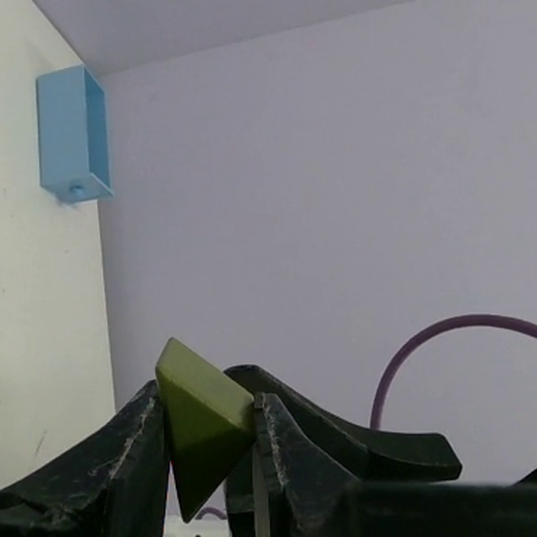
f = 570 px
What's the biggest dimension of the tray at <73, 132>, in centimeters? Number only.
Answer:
17.8
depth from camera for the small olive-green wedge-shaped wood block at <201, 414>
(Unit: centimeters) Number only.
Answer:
13.1
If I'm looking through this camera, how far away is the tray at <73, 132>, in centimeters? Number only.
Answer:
75.9
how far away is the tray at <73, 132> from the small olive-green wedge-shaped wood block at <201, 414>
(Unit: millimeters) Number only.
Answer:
722
